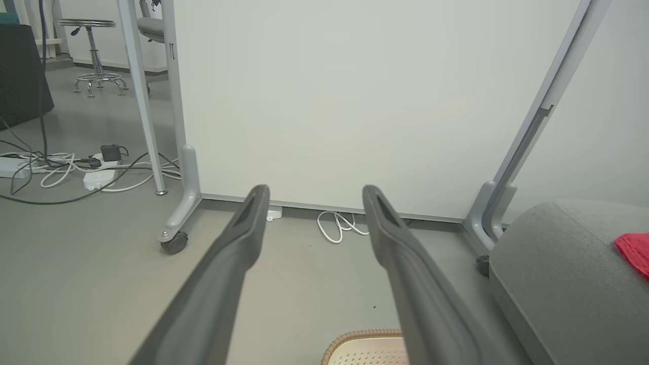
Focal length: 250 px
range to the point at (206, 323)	2in
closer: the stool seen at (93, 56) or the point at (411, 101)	the point at (411, 101)
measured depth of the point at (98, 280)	22in
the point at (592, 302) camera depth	15in
